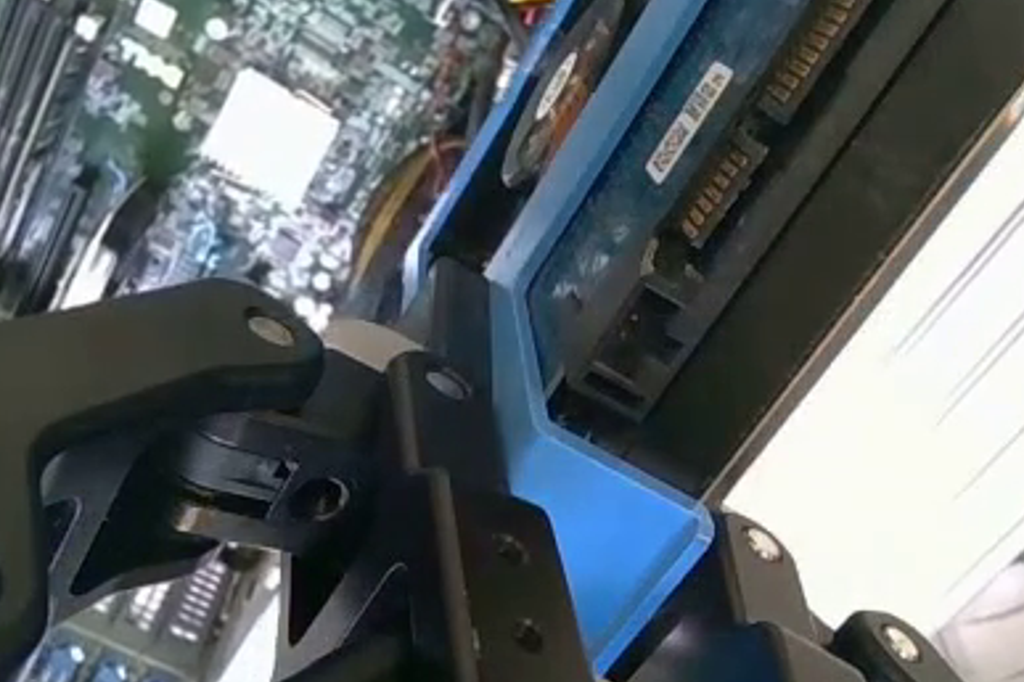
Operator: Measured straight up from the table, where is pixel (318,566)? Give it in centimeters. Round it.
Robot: 36 centimeters
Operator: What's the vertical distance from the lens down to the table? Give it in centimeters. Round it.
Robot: 45 centimeters
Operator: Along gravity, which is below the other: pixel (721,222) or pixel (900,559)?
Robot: Pixel (900,559)
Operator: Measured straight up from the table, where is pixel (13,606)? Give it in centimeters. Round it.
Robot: 40 centimeters
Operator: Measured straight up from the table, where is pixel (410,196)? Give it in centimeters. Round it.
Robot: 7 centimeters
